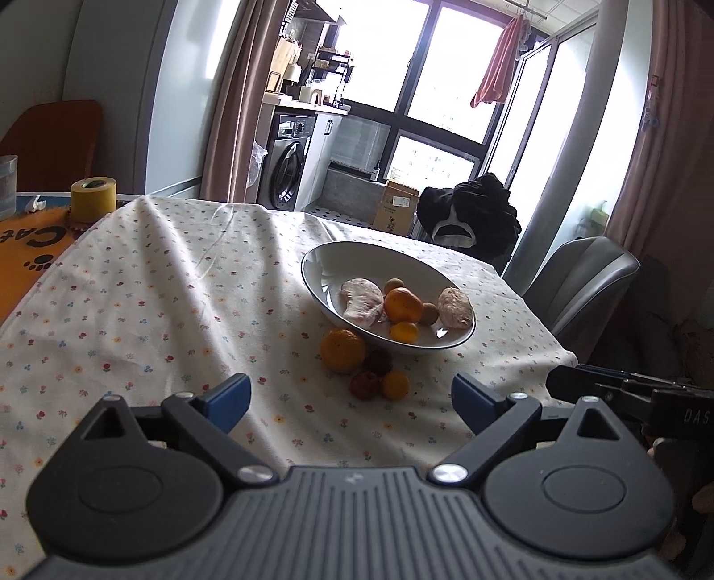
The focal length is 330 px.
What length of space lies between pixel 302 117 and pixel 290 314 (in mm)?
1817

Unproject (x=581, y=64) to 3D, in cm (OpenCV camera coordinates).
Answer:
(117.4, -119.4, 106.0)

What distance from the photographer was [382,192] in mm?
2753

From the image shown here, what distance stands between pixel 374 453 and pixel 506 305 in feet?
1.27

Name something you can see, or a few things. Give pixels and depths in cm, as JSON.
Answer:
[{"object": "flowered cloth", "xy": [156, 312], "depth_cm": 27.8}, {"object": "small yellow fruit", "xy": [395, 386], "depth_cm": 27.5}, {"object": "white bowl", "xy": [325, 263], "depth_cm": 39.9}]

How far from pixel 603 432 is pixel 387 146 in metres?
3.02

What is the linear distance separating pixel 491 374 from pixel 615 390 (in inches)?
8.88

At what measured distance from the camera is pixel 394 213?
2.56 meters

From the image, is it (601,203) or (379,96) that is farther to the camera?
(379,96)

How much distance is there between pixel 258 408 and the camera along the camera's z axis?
0.768 feet

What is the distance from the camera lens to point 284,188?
195.2 centimetres

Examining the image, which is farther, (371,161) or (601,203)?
(371,161)

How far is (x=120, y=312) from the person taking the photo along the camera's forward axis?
260 millimetres

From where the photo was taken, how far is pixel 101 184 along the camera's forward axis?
0.38 meters

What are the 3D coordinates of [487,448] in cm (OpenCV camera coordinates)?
(3.1, 3.5, 6.6)

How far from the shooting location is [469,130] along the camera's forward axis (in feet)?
8.18

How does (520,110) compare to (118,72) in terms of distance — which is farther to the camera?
(520,110)

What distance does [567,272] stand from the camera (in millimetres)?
1146
